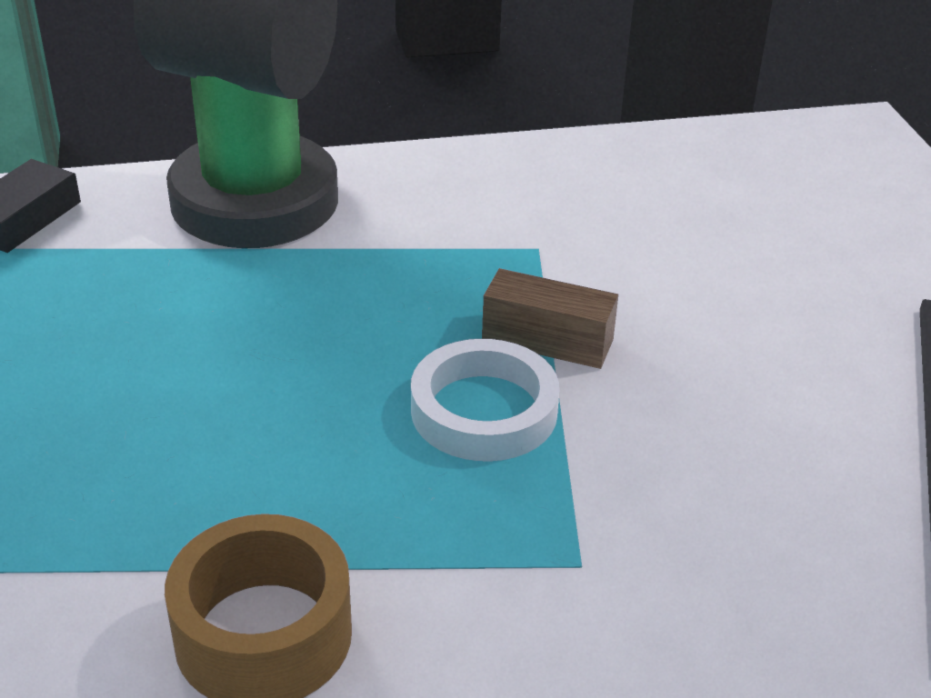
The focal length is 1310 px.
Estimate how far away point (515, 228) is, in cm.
110.6
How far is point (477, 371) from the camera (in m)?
0.95
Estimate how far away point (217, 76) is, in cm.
100.4
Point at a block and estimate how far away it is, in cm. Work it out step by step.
Pixel: (550, 317)
Endpoints: (483, 303), (614, 332)
Apparent size = √((614 − 483)² + (332 − 303)²) = 134 px
Actual size ≈ 9.8 cm
Distance = focal length × actual size / apparent size = 1310 × 9.8 / 134 = 95.8 cm
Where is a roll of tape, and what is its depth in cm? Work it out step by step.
Pixel: (250, 565)
Endpoints: (166, 606), (350, 606)
Apparent size = 350 − 166 = 184 px
Actual size ≈ 10.0 cm
Distance = focal length × actual size / apparent size = 1310 × 10.0 / 184 = 71.2 cm
